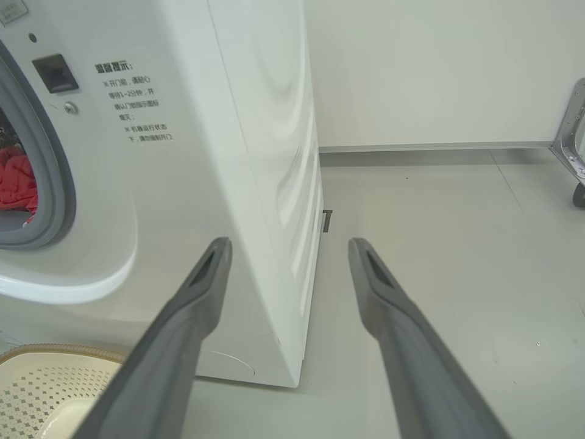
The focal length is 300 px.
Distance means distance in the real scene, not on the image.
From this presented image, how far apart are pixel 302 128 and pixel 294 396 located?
0.425m

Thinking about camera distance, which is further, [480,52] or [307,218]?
[480,52]

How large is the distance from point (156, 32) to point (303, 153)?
1.219 ft

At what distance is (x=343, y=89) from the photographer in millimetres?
758

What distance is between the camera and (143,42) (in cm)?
14.7

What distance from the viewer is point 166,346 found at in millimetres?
65

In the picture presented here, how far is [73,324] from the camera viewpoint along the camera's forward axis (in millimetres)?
382

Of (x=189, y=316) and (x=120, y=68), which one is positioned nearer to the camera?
(x=189, y=316)

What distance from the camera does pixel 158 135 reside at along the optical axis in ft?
0.585

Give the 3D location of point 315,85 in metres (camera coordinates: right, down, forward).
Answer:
(0.054, -0.332, 0.761)

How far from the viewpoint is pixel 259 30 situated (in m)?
0.276

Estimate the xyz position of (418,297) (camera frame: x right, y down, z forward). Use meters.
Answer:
(0.234, 0.144, 0.560)

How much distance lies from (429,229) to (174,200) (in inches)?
24.40

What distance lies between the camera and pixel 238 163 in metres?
0.223

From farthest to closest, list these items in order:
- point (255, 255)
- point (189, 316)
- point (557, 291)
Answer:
point (557, 291) > point (255, 255) > point (189, 316)

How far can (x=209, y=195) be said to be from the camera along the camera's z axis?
0.668 feet

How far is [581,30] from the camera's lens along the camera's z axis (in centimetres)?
61.1

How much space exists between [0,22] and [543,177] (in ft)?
3.326

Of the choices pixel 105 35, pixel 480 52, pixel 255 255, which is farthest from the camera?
pixel 480 52

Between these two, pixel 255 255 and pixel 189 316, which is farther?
pixel 255 255

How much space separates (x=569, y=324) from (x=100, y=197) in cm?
68.9

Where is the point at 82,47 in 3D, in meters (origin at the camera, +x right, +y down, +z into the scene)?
(-0.108, -0.089, 0.151)

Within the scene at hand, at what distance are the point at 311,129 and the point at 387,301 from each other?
545 millimetres
